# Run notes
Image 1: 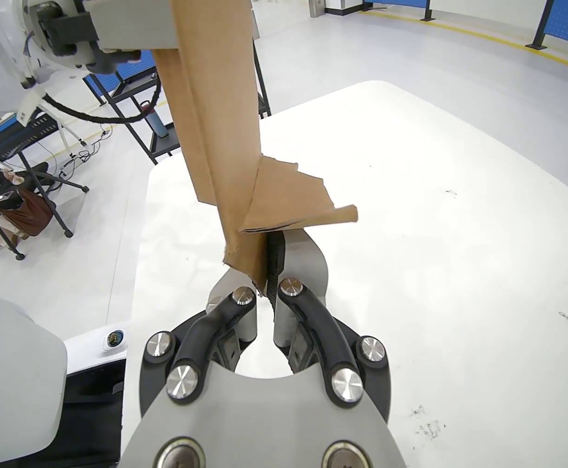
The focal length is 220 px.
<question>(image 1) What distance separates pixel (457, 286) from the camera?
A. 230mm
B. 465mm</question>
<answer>A</answer>
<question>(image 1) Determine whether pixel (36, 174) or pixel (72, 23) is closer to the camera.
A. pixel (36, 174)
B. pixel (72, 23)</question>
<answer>B</answer>
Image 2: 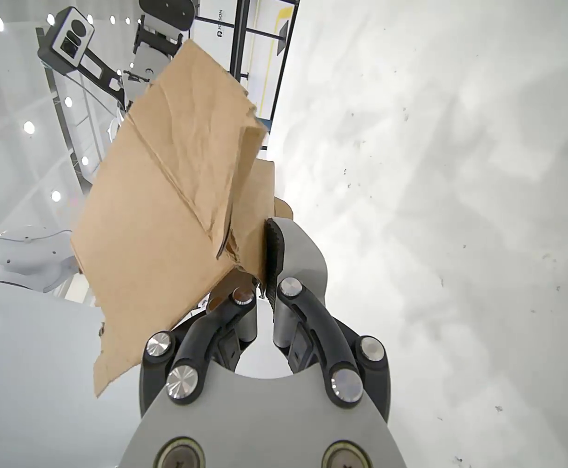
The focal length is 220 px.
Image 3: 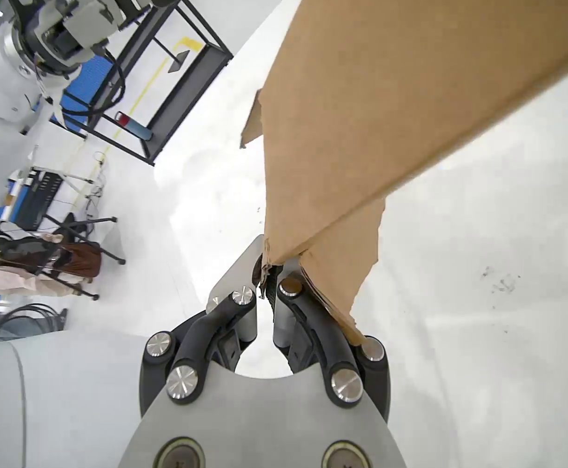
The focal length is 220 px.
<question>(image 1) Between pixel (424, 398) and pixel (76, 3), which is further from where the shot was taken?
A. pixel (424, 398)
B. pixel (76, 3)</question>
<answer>A</answer>
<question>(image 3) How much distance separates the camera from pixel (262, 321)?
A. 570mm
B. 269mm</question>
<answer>B</answer>
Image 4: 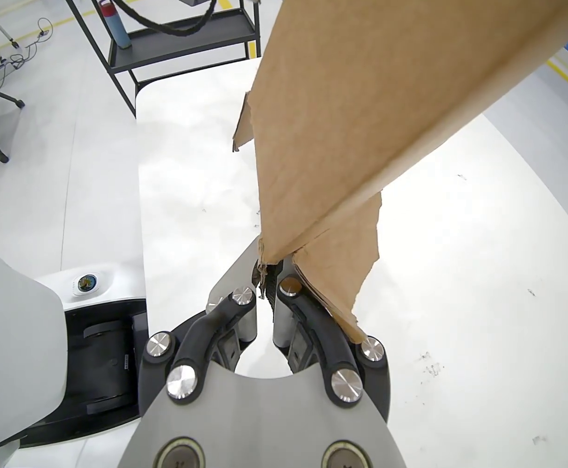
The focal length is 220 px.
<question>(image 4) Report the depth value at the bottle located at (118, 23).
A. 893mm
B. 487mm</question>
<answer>A</answer>
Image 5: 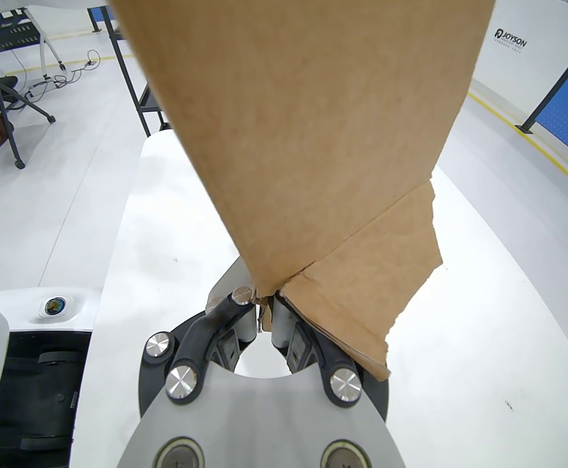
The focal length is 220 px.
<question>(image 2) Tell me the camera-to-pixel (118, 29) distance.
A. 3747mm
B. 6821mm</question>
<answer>A</answer>
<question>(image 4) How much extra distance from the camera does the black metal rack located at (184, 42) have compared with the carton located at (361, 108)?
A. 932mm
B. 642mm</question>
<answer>A</answer>
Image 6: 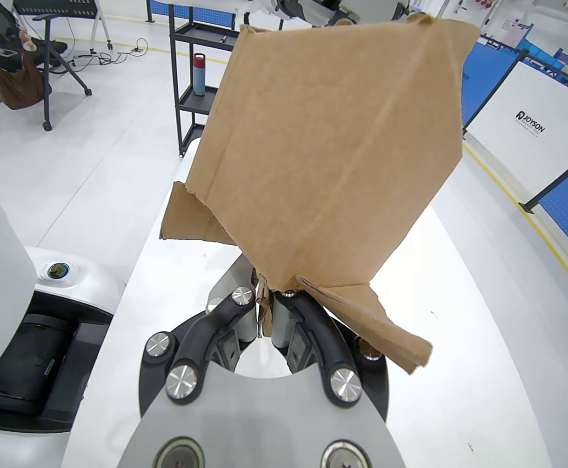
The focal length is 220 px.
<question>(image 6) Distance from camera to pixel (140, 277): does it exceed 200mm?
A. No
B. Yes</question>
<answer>B</answer>
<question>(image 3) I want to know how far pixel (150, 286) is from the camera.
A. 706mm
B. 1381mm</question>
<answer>B</answer>
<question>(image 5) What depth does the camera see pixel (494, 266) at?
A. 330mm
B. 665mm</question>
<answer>A</answer>
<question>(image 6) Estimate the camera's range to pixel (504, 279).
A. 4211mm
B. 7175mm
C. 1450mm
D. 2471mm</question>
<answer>C</answer>
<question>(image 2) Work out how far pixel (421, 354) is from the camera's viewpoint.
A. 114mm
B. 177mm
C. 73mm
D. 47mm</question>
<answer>B</answer>
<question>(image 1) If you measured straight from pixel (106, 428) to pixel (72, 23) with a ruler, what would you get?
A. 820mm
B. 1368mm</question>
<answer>A</answer>
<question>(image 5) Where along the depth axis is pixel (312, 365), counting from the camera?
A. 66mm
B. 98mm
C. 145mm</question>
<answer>A</answer>
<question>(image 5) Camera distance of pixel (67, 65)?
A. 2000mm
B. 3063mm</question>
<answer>A</answer>
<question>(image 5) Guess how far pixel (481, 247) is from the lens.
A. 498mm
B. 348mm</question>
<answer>B</answer>
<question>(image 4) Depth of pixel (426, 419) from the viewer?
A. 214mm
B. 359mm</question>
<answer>A</answer>
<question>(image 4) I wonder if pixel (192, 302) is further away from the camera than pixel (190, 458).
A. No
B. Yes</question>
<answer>B</answer>
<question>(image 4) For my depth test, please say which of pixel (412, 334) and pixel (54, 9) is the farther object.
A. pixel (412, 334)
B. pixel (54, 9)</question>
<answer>B</answer>
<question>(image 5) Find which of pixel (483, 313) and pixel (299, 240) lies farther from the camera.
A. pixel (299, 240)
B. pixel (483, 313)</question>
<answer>B</answer>
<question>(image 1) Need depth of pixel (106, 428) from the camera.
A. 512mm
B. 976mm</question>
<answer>A</answer>
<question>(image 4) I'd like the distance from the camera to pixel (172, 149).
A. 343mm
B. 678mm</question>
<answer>A</answer>
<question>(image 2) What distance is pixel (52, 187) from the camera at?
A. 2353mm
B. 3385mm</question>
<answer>B</answer>
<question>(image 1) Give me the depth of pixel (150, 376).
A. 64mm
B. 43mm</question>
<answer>A</answer>
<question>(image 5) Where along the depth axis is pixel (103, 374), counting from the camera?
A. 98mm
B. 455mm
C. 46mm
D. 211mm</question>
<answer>D</answer>
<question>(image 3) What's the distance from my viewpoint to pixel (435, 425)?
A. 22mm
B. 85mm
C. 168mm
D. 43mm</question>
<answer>C</answer>
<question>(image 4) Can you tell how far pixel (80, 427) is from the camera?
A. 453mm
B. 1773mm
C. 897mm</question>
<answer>A</answer>
